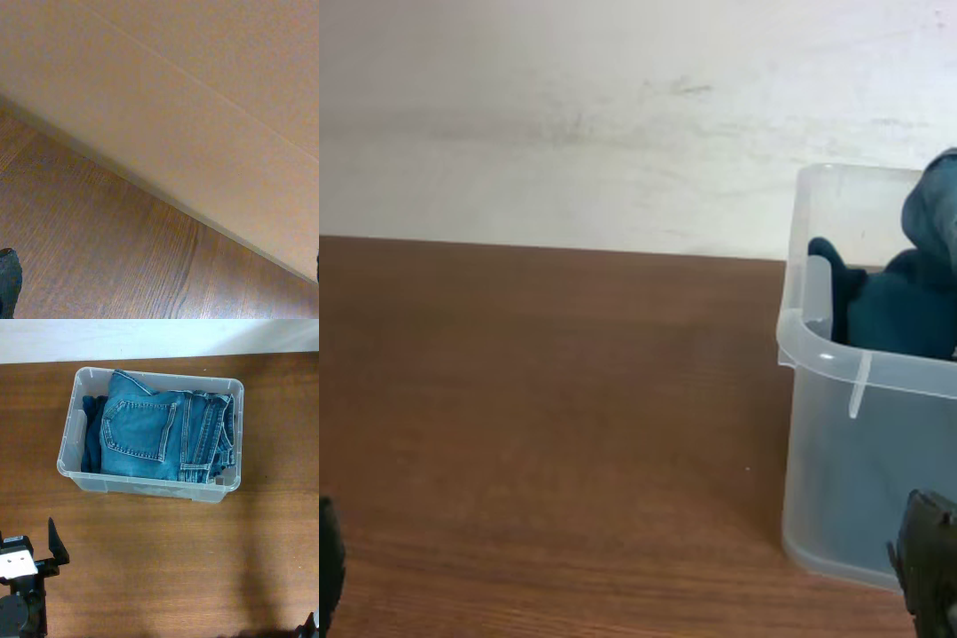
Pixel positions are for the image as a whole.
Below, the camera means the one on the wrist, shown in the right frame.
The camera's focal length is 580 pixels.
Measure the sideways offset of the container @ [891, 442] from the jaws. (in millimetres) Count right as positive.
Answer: +103
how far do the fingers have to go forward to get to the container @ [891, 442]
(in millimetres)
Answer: 108
